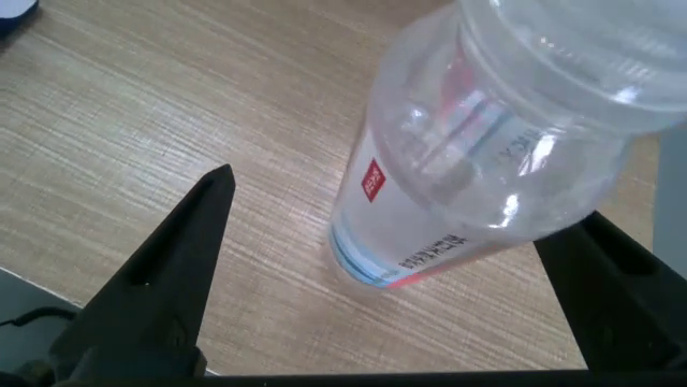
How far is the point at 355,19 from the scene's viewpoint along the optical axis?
29.2 cm

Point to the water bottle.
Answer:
(472, 160)

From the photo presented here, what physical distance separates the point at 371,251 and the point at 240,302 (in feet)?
0.350

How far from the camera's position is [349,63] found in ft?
0.910

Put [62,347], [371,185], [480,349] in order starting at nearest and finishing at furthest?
[62,347] < [371,185] < [480,349]

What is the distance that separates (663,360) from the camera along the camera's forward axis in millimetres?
63

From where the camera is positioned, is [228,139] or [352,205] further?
[228,139]

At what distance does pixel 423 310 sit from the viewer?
22.3 centimetres

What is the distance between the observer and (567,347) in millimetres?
224

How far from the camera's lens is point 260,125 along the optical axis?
25.1 centimetres

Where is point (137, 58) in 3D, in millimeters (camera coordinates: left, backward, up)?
(149, -255, 97)

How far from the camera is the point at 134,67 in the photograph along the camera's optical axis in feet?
0.828

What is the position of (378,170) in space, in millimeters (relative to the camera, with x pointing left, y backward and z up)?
(-11, -111, 7)

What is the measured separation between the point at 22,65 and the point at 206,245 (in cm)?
25.6

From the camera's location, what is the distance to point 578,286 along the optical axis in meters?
0.086

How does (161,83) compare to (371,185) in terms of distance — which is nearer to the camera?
(371,185)

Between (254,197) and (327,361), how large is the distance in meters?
0.112

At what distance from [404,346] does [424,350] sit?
0.013 meters
